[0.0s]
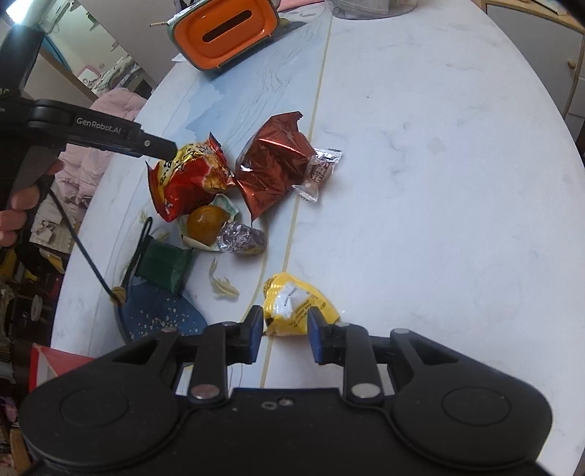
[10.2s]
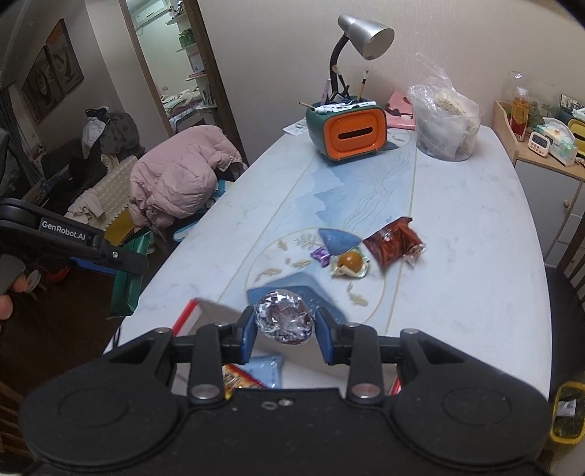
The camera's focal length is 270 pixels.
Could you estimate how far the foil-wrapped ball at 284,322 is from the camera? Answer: 13.2 cm
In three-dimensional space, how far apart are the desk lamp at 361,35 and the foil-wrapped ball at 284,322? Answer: 83.5 cm
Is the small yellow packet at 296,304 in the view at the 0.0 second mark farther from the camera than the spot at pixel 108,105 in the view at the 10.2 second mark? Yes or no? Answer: No
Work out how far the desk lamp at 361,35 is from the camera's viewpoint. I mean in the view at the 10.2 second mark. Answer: 59.1 cm
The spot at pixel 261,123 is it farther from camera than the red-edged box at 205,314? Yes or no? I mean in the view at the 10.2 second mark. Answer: Yes
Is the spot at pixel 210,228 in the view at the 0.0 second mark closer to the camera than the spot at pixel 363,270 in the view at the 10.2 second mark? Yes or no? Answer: Yes
